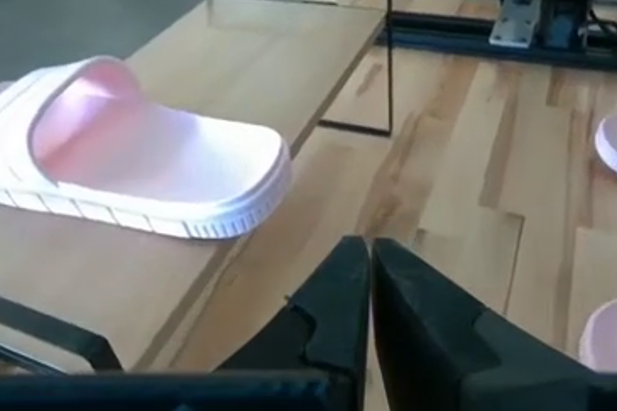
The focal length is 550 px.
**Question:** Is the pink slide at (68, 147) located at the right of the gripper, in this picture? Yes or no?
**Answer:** no

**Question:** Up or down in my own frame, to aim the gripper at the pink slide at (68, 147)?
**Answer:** You'd move down.

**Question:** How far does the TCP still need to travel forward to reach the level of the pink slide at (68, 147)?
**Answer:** Something like 22.6 cm.

